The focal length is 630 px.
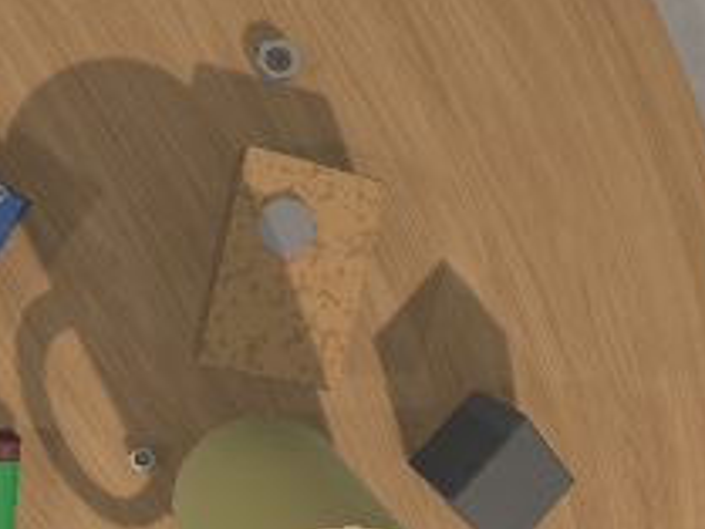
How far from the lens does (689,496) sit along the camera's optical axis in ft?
1.160

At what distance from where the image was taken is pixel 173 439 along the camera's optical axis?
0.247 meters

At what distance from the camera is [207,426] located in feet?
0.826

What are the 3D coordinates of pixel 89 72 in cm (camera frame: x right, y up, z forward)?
(-10.0, 8.1, 23.2)

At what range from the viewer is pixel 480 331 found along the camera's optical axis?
29.1 cm

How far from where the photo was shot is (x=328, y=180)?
0.234 metres

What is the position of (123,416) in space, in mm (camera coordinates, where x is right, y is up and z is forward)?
(-94, -62, 240)

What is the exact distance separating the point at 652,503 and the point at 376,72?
0.287 metres

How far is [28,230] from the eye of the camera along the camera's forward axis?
225mm

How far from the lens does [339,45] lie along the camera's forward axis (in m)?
0.265

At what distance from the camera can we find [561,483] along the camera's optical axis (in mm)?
257
